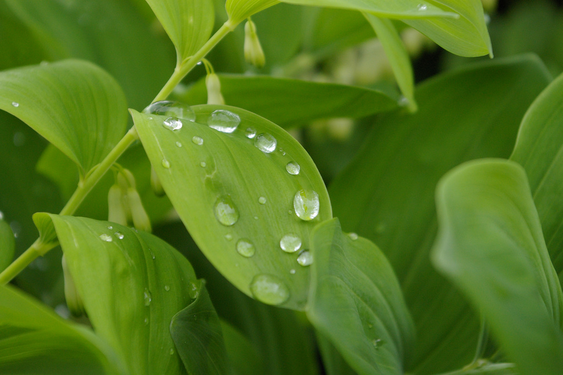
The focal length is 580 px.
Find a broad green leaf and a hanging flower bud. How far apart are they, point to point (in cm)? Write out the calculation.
Broad green leaf: at (294, 98), depth ~ 19.4 cm
Hanging flower bud: at (72, 292), depth ~ 14.9 cm
Difference in the image plane ~ 8.1 cm
Depth difference = 19.4 - 14.9 = 4.5 cm
Straight-line distance = sqrt(difference in the image plane**2 + depth difference**2) = sqrt(8.1**2 + 4.5**2) = 9.3 cm
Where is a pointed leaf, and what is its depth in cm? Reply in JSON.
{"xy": [241, 196], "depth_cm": 12.8}
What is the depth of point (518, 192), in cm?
12.1
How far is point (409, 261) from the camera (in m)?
0.21
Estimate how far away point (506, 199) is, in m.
0.12
